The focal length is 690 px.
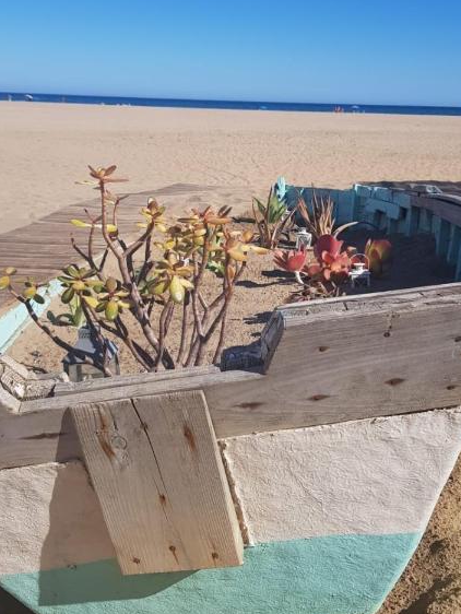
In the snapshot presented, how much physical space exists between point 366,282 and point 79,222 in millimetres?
2505

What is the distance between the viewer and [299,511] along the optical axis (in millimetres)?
1842

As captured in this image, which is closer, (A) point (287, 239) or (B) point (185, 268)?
(B) point (185, 268)

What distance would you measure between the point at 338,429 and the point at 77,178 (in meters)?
11.3

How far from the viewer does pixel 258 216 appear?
597 cm

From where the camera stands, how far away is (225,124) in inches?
1254

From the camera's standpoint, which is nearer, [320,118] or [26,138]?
[26,138]

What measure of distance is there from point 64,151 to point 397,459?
1651 cm

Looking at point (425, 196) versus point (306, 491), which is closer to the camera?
point (306, 491)

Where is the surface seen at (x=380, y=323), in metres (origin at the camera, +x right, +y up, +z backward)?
(0.33, -0.03, -1.53)

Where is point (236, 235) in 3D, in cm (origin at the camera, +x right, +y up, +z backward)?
(2, 25, -243)

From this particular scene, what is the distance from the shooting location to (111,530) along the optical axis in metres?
1.76

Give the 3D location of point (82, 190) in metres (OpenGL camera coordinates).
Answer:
(-2.44, 1.92, -11.19)

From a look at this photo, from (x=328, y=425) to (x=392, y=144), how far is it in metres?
20.3

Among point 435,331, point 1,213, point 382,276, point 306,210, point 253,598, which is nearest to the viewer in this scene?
point 435,331

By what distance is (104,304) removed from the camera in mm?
2280

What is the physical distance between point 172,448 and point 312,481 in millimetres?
387

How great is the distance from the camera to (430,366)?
1.60m

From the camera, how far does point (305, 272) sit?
483 cm

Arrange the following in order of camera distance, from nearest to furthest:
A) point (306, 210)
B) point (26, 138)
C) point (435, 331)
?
point (435, 331) → point (306, 210) → point (26, 138)

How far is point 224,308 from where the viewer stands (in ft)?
8.47

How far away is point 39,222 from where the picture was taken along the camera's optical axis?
709cm

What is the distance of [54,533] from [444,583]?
123 centimetres
